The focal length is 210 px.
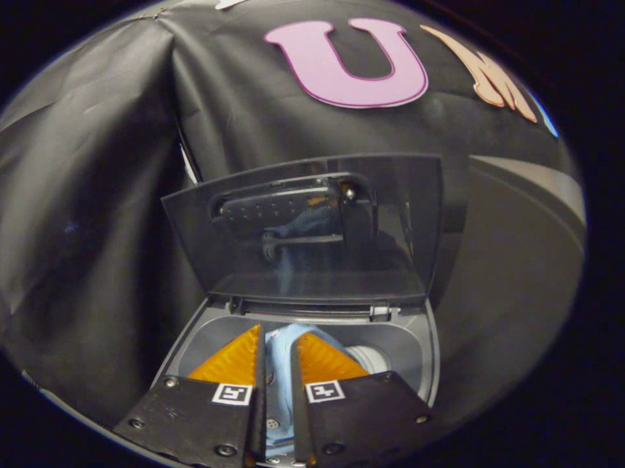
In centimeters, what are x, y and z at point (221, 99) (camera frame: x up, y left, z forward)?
(32.1, 17.0, 32.2)

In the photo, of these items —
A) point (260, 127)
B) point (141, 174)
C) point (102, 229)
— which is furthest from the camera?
point (260, 127)

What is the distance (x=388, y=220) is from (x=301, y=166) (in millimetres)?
107

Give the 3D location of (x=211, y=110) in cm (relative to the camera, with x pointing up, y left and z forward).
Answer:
(29.8, 19.2, 33.1)

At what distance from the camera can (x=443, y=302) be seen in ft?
1.242

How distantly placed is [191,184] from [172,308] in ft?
0.994

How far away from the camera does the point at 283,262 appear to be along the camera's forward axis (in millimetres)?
262

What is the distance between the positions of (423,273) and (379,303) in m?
0.071

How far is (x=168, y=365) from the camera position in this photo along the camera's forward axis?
0.193m

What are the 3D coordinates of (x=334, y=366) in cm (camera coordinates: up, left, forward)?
(-7.4, -1.4, 8.6)

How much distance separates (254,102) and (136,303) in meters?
0.495

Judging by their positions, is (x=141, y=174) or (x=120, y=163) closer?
(x=120, y=163)

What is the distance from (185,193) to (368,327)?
0.964 feet

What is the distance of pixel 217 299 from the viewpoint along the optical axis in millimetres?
317

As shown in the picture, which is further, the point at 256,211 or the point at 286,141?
the point at 286,141

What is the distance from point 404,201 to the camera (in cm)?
20.0

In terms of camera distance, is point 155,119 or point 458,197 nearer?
point 155,119

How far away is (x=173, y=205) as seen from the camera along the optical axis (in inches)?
9.36

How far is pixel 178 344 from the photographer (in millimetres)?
225

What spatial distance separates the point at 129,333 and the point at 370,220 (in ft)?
1.405

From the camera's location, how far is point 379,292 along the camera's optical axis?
0.835ft

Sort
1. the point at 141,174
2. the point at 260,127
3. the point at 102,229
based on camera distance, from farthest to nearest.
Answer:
1. the point at 260,127
2. the point at 141,174
3. the point at 102,229

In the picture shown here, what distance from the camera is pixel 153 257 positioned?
0.303m
